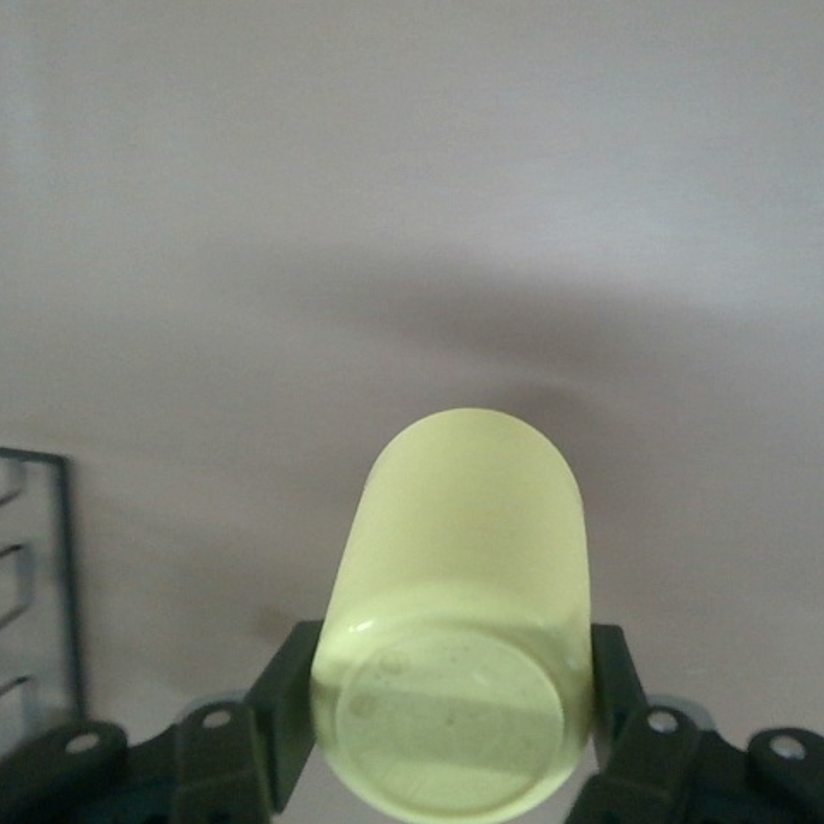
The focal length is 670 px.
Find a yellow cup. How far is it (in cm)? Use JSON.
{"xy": [452, 665], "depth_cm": 12.3}
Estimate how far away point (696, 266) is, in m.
0.317
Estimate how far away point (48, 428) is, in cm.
37.2
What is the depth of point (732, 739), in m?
0.370
